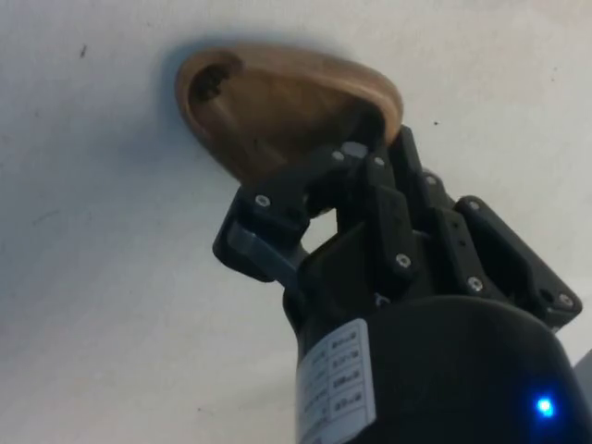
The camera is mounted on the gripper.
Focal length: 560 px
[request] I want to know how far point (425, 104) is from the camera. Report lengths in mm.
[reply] The camera is 287 millimeters from point (425, 104).
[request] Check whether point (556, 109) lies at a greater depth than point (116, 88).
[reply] yes
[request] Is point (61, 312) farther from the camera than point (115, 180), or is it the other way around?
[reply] Point (61, 312), by depth.
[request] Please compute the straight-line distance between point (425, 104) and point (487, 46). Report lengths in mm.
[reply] Roughly 39 millimeters in a straight line.
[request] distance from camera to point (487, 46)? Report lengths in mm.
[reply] Somewhere near 275 millimeters.
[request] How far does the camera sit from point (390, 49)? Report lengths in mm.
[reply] Maybe 259 millimeters.
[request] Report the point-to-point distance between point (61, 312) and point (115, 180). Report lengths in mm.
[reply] Roughly 90 millimeters.
